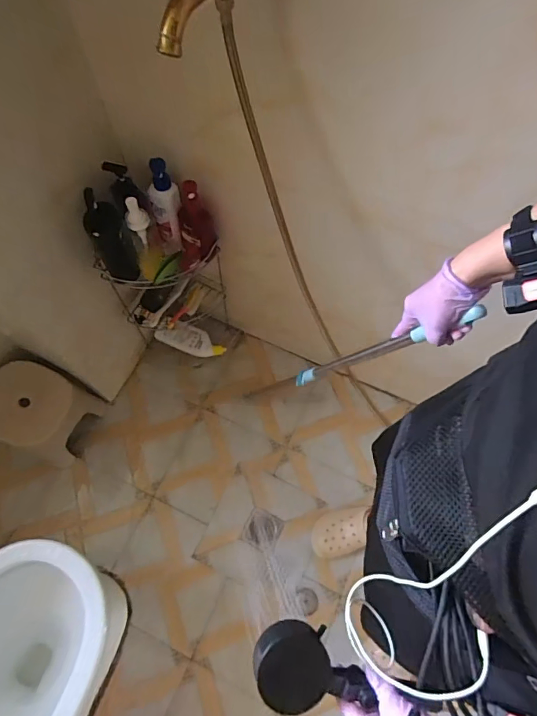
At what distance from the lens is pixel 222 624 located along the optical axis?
1.14 metres

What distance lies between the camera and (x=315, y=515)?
1.26m

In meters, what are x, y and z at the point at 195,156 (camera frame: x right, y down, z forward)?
(-0.139, -0.387, 0.815)

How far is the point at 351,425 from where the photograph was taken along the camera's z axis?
1323 mm

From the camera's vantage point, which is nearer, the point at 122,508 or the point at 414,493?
the point at 414,493

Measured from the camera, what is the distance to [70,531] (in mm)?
1218

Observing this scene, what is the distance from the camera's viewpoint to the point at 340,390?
1.37 meters

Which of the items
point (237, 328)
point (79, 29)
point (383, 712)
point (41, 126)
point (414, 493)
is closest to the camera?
point (414, 493)

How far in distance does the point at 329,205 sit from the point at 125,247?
44.8cm

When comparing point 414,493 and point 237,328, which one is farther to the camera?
point 237,328

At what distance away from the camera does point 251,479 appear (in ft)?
4.21

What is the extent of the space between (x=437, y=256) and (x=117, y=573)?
1.14 metres

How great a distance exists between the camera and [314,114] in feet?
2.05

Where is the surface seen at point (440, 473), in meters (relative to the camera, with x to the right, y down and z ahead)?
(0.144, 0.097, 0.363)

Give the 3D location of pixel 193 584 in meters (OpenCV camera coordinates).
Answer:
(-0.203, 0.614, 1.185)

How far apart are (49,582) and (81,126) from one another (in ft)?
3.34

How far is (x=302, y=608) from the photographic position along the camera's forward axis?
3.780ft

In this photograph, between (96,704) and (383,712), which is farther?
(96,704)

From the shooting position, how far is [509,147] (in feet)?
1.95

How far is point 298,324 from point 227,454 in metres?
0.45

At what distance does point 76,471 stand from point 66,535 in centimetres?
17.5

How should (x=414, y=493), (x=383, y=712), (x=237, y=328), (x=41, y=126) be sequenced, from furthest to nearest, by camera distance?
(x=237, y=328) > (x=41, y=126) > (x=383, y=712) > (x=414, y=493)

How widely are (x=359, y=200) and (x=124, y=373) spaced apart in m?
0.93
